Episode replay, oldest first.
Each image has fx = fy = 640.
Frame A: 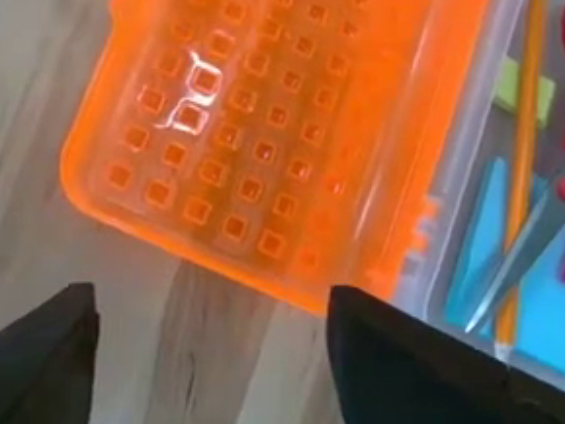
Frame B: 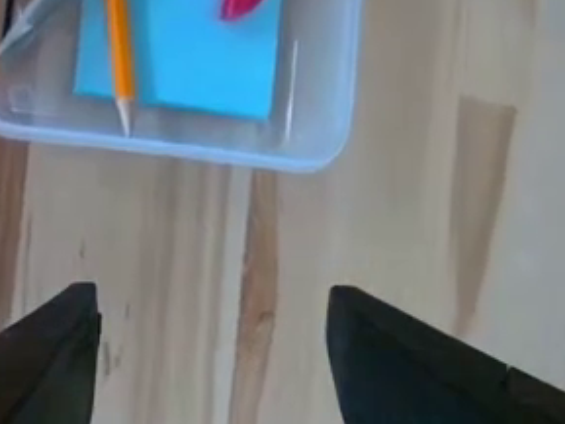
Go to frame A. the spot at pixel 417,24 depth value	30.4 cm
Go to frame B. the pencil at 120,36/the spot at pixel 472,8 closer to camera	the pencil at 120,36
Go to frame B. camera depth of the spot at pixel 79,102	22.3 cm
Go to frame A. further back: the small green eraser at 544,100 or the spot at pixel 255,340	the small green eraser at 544,100
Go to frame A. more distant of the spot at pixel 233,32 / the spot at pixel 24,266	the spot at pixel 233,32
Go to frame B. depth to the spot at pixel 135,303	23.8 cm
